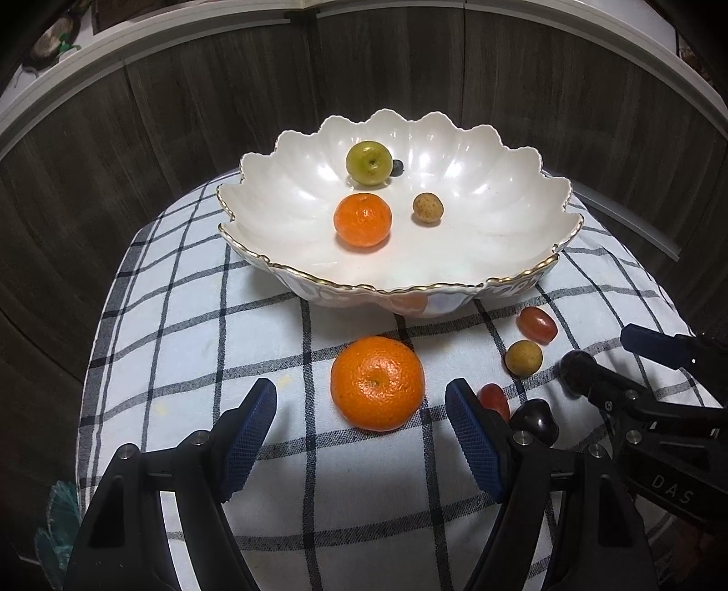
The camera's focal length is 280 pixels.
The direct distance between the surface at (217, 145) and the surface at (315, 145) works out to 33.0 cm.
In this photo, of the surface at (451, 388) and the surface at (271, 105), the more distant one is the surface at (271, 105).
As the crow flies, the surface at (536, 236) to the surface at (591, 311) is 7.6 cm.
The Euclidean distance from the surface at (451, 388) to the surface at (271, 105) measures 67.3 cm.
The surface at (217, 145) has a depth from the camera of 44.0 cm.
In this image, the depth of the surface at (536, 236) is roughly 17.7 cm.
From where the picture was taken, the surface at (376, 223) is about 19.6 cm away.
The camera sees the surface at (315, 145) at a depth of 26.8 cm.
